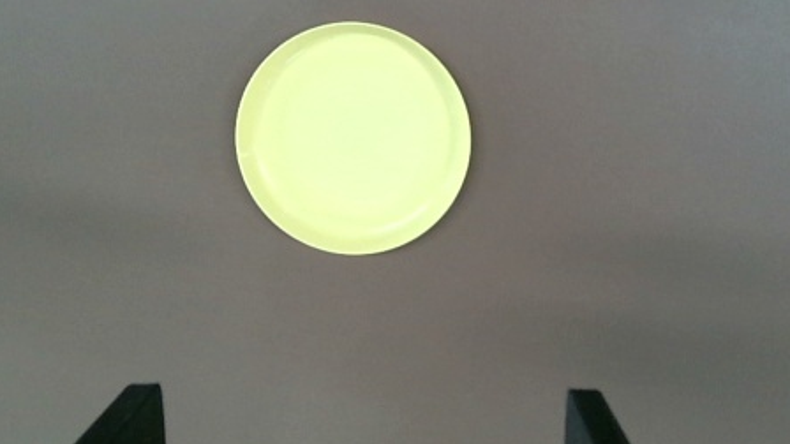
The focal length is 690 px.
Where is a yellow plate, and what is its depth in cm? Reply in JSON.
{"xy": [351, 118], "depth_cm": 54.7}
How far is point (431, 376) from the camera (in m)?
0.590
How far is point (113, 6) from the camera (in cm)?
54.3
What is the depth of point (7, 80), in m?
0.555
